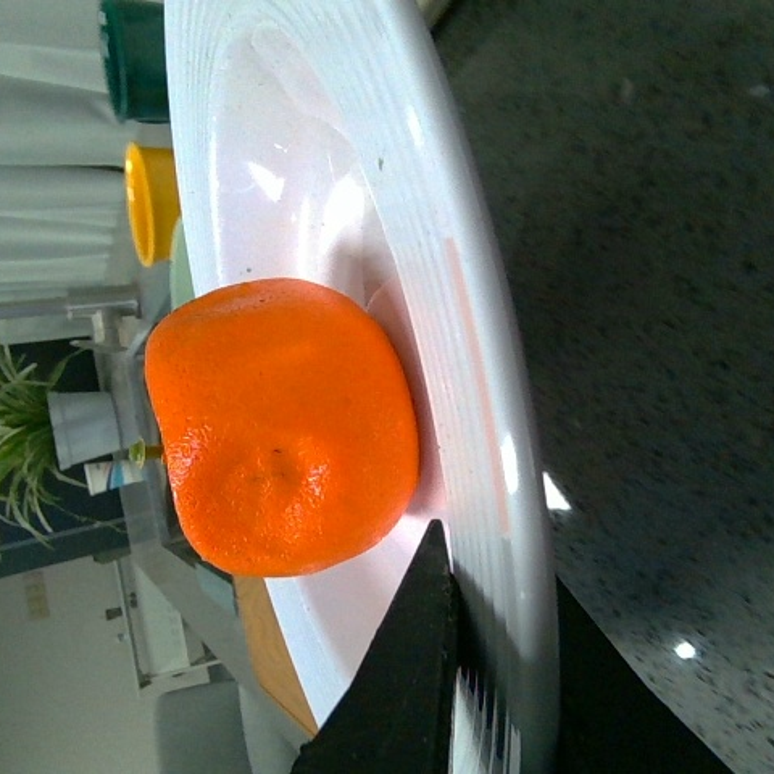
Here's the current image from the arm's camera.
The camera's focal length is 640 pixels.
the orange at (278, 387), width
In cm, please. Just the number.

5.3

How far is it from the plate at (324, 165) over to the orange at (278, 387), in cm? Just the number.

6.6

